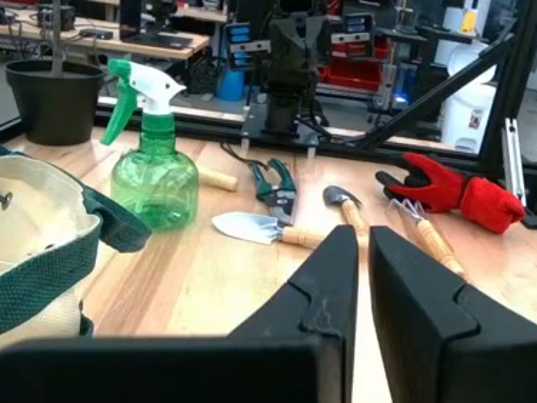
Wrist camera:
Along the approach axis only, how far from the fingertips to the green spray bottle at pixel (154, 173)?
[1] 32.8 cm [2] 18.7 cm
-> [1]
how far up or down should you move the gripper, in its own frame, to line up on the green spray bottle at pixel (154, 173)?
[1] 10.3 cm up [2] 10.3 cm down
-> [2]
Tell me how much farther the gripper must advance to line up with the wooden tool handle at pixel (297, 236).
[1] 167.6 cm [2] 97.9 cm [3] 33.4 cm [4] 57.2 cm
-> [3]
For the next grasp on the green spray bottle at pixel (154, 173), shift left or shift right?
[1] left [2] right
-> [1]
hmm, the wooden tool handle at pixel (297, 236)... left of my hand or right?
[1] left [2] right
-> [1]
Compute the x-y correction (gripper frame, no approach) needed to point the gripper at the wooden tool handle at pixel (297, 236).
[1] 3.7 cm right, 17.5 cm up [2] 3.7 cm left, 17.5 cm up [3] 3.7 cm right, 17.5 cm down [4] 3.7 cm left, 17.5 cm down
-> [4]
